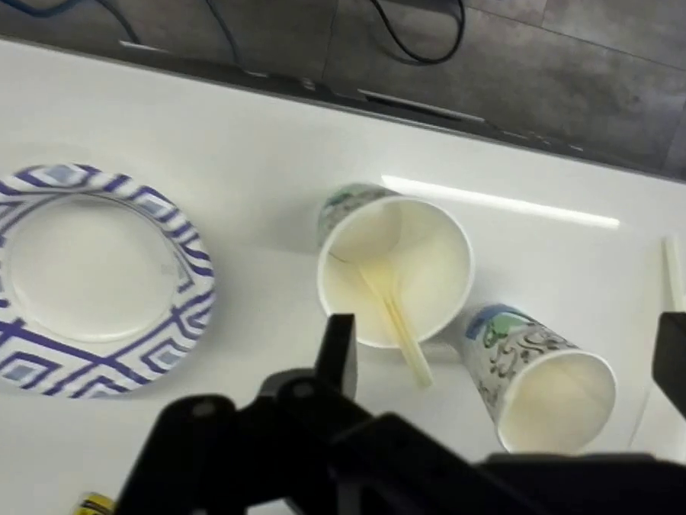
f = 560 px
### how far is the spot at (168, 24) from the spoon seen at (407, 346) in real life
~999 millimetres

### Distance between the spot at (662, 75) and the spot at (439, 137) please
~1187 millimetres

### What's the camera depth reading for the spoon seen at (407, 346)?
~304 millimetres

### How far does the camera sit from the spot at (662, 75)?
~1282 millimetres

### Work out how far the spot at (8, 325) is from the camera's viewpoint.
~376 millimetres

